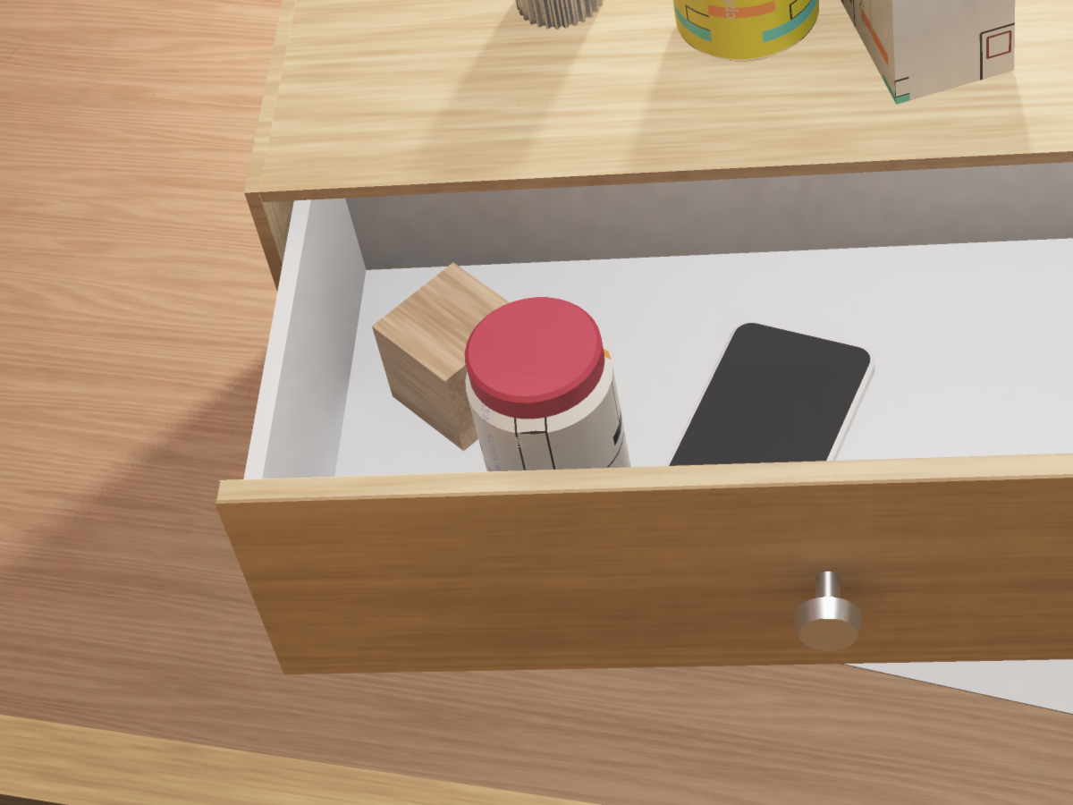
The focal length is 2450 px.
How far is pixel (716,267) from me, looking through this camera? Use a full sentence.

The camera's distance to pixel (716,267) comes out to 1.220 m.

Measure the jar at (544,389) to pixel (384,465), straight line. Use a full sentence.

Taking depth into account, the jar at (544,389) and pixel (384,465) are 0.160 m apart.

what is distance of pixel (567,614) to the camera
Use a full sentence.

The distance from the camera to pixel (567,614) is 1.049 m.

How far is pixel (416,464) away from pixel (785,623)? Use a full sentence.

Between pixel (416,464) and pixel (785,623), the distance is 0.215 m.

camera to the cube at (435,350) distance pls
Use a full sentence.

The z-distance from the camera to the cube at (435,350) is 1.141 m.

Estimate the distance that separates the cube at (435,350) and pixel (526,360). Use a full sentence.

The real-world distance between the cube at (435,350) and pixel (526,360) is approximately 0.105 m.

